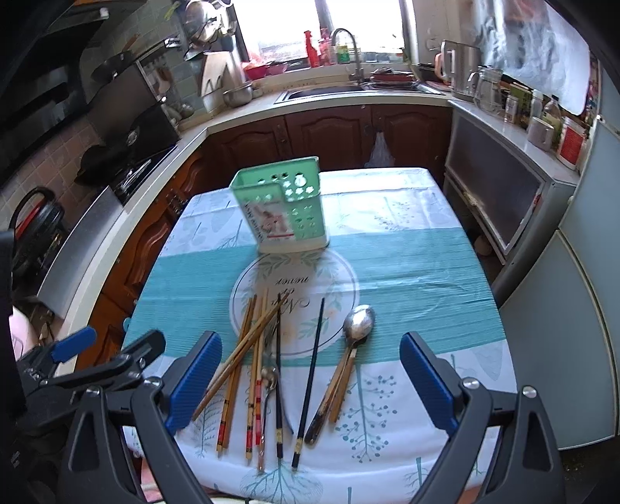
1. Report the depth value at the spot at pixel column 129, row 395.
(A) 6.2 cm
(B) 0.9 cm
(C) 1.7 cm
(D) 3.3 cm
(A)
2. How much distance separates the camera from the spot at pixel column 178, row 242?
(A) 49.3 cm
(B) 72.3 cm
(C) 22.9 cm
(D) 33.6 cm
(A)
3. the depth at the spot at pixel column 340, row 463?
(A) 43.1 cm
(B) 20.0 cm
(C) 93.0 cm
(B)
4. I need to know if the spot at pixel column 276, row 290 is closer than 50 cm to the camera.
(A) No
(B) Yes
(B)
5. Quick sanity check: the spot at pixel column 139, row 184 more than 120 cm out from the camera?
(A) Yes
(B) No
(B)
